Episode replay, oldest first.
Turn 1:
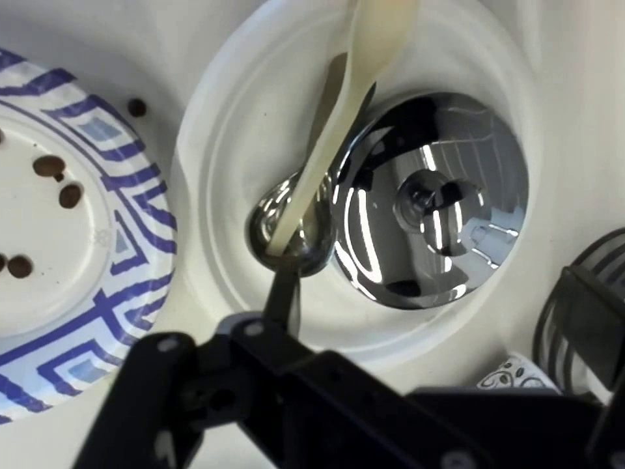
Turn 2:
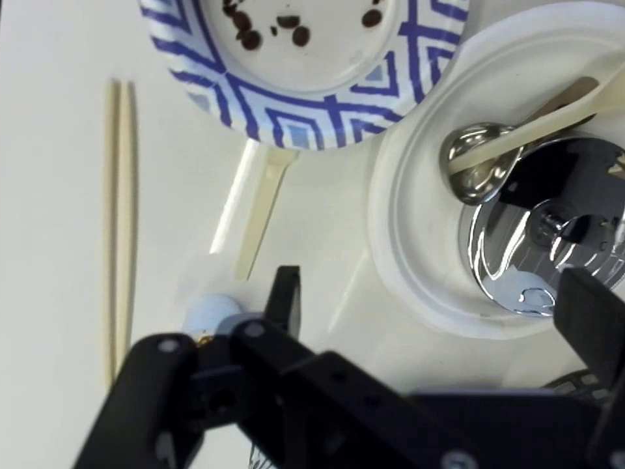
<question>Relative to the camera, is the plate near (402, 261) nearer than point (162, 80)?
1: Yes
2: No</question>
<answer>2: No</answer>
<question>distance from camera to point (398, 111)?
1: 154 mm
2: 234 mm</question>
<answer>2: 234 mm</answer>
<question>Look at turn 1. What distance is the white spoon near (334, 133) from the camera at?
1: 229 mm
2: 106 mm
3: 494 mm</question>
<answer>1: 229 mm</answer>
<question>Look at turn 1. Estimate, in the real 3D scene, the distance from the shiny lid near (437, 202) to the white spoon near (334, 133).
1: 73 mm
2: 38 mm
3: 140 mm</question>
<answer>1: 73 mm</answer>
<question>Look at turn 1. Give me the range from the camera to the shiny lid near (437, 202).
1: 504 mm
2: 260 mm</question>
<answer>2: 260 mm</answer>
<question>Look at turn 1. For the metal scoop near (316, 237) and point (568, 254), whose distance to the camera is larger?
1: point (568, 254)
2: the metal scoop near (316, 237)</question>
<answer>1: point (568, 254)</answer>
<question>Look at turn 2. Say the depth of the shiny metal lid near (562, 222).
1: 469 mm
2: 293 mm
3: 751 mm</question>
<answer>2: 293 mm</answer>
